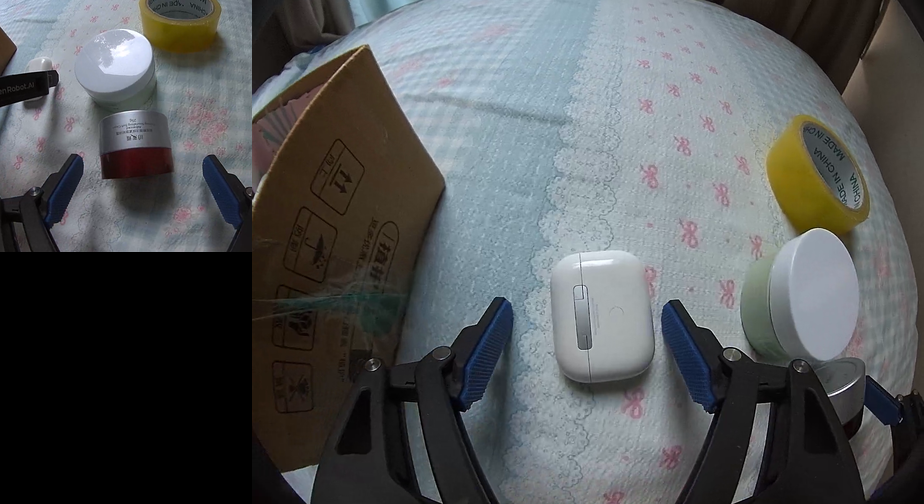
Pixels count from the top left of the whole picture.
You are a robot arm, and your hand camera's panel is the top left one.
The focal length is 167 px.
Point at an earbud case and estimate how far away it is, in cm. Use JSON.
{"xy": [39, 64], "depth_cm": 16.9}
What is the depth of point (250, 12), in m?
0.190
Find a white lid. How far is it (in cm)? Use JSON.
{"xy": [114, 62], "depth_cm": 12.6}
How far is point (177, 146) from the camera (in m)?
0.135
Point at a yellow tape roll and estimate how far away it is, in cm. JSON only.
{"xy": [179, 21], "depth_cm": 13.9}
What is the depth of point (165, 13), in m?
0.200
